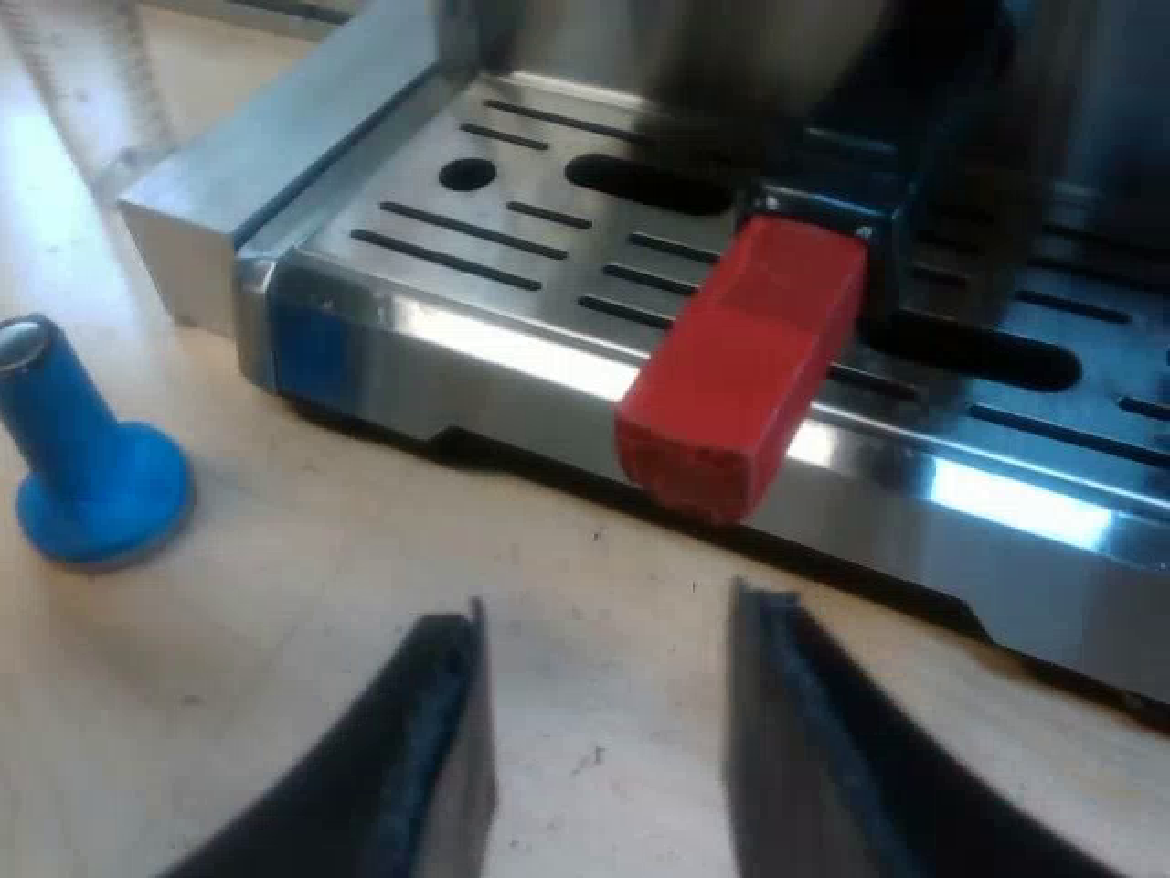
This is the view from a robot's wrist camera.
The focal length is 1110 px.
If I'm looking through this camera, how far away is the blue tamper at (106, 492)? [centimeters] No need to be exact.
33 centimeters
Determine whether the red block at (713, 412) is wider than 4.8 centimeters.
No
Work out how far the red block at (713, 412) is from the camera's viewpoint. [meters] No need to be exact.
0.16 meters
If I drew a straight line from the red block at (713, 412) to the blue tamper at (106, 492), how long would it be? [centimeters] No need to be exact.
23 centimeters
